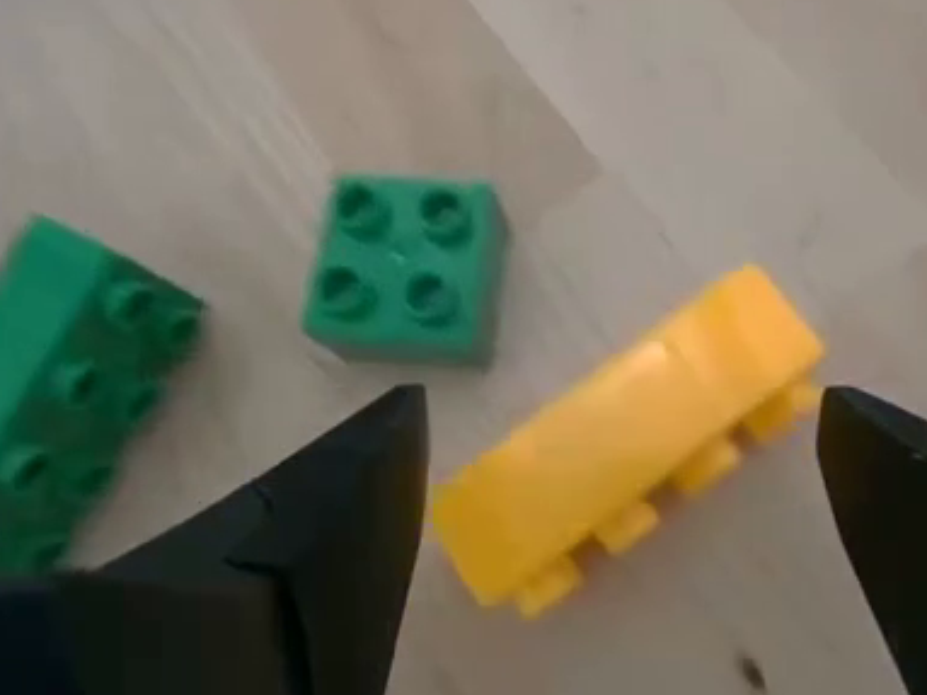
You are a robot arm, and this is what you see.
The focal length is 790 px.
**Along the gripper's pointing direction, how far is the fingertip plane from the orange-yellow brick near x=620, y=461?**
Roughly 0.010 metres

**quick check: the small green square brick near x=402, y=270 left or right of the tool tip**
Left

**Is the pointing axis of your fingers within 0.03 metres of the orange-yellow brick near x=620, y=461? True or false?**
True

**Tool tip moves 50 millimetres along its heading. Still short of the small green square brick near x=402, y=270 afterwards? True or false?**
False

